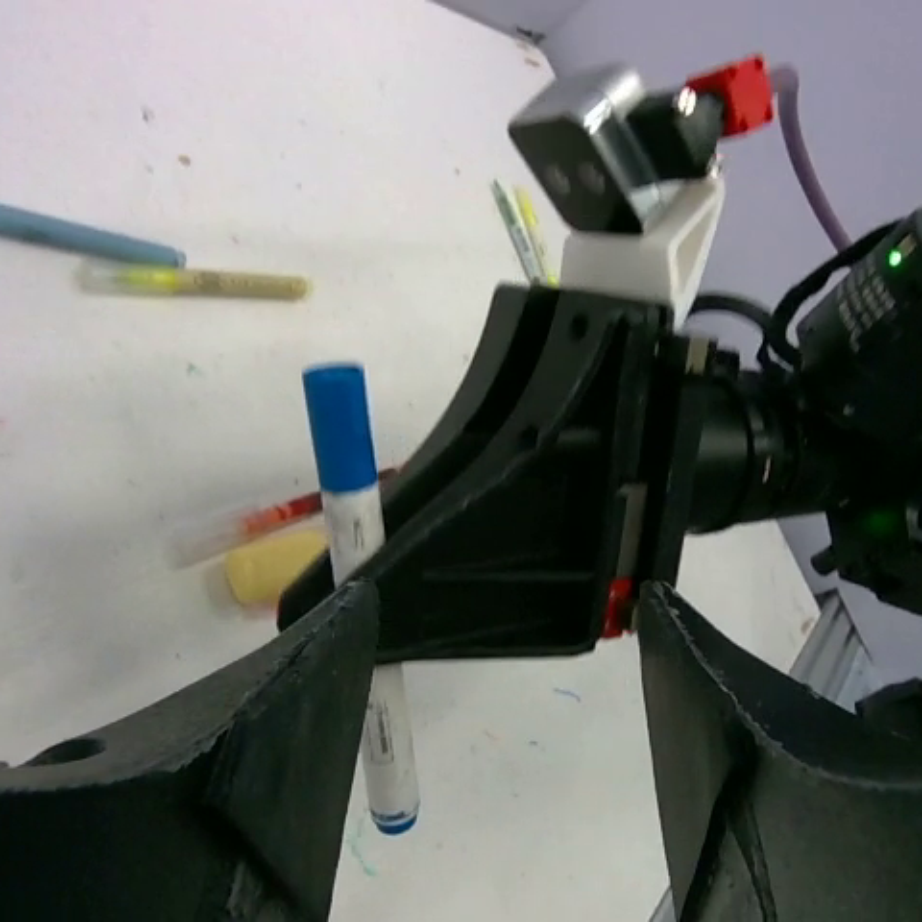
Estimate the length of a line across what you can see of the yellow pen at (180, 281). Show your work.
Physical size ~ 11.3 cm
Opposite edges: (79, 278), (309, 287)
Size in the image = sqrt((309 - 79)**2 + (287 - 278)**2) = 230 px
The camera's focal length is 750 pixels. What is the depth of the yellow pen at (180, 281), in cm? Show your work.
Depth = focal length * physical size / size in the image = 750 * 11.3 / 230 = 36.8 cm
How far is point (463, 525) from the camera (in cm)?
19.2
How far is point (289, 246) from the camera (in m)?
0.42
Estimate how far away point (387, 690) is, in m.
0.20
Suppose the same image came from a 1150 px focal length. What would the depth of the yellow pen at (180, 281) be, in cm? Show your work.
Depth = focal length * physical size / size in the image = 1150 * 11.3 / 230 = 56.5 cm
